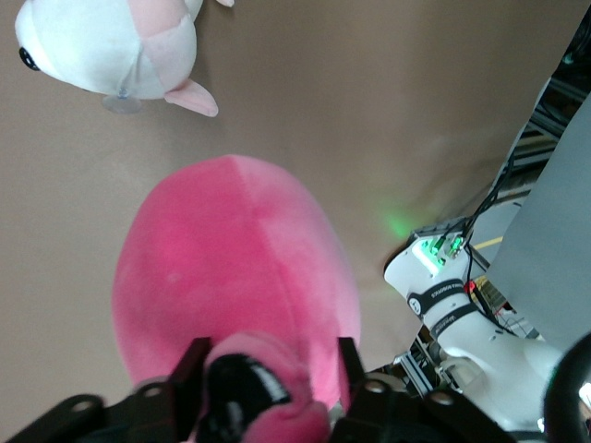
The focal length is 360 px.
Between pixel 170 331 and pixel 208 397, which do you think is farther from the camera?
pixel 170 331

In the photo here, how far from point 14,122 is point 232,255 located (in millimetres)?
365

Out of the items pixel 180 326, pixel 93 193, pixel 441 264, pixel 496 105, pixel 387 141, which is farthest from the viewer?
pixel 441 264

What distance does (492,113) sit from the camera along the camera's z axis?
2.130 ft

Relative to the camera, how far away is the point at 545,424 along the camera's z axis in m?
0.108

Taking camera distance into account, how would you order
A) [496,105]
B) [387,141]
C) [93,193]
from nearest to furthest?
[93,193]
[387,141]
[496,105]

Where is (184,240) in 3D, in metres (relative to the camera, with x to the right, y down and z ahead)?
(-0.055, 0.008, 0.172)

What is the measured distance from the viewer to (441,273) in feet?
2.557

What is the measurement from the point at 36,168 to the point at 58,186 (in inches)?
1.28

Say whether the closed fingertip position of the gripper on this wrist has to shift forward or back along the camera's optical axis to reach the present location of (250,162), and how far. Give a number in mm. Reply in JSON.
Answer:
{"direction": "forward", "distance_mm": 43}

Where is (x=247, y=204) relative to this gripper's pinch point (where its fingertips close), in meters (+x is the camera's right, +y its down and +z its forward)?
(-0.014, -0.069, 0.015)

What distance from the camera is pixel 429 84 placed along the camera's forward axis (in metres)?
0.551

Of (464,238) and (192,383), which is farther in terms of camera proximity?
(464,238)

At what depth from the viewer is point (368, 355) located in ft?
3.978

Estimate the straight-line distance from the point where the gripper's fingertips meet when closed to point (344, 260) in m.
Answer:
0.065

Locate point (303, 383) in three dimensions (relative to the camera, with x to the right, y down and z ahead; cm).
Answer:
(0.2, 5.7, 12.7)

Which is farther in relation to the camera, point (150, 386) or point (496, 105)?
point (496, 105)

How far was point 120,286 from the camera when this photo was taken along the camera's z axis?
181 mm

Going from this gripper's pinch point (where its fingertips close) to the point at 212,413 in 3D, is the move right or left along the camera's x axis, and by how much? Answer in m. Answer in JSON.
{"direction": "left", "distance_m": 0.019}

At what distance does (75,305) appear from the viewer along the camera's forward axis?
0.575m

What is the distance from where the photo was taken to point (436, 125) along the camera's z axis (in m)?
0.613

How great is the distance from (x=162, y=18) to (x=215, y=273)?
0.596ft

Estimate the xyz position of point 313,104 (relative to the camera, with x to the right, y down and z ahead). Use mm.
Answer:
(22, -165, 498)

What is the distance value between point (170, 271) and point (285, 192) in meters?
0.072

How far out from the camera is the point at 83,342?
0.640 meters

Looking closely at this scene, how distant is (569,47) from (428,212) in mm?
377

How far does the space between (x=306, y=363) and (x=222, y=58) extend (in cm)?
37.4
